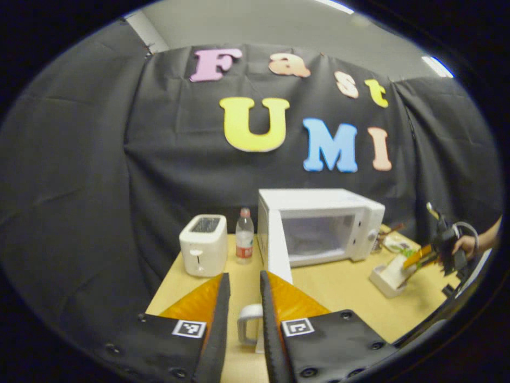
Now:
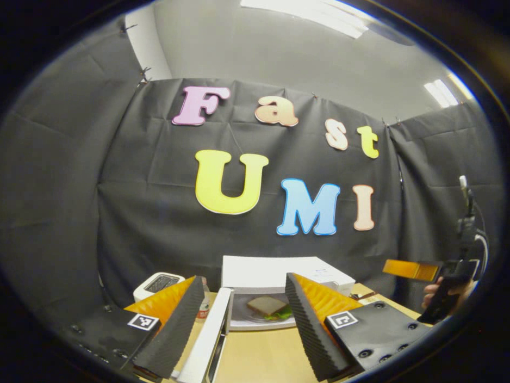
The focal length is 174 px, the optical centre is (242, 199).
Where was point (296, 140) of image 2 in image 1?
[311, 88]
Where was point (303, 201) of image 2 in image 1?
[324, 138]
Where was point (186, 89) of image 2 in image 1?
[198, 53]
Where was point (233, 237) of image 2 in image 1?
[264, 174]
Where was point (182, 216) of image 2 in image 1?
[214, 158]
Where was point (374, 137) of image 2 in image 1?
[382, 89]
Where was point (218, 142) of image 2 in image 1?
[238, 92]
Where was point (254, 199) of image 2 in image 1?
[281, 136]
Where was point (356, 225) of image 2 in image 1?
[375, 164]
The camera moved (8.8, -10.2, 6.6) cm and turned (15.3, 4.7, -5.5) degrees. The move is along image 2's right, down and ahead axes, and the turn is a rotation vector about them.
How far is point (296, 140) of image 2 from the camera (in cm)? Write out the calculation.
Same point in image 1: (311, 88)
Lens distortion: too large to triangulate
Depth ≈ 89.9 cm
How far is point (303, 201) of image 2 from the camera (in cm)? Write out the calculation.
Same point in image 1: (324, 138)
Lens distortion: too large to triangulate
Depth ≈ 87.1 cm
